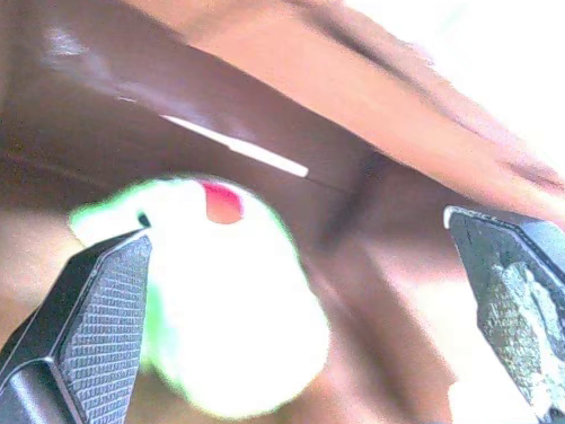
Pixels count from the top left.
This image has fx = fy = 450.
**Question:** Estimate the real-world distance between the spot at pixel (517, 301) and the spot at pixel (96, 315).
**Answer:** 7.5 centimeters

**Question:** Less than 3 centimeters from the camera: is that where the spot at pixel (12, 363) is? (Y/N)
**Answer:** N

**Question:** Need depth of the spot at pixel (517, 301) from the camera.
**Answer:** 8.4 centimeters

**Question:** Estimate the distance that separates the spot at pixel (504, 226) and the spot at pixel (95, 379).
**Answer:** 8.1 centimeters

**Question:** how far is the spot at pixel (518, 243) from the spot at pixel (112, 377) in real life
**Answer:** 7.8 centimeters

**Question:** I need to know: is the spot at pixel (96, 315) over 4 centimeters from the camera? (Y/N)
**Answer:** Y

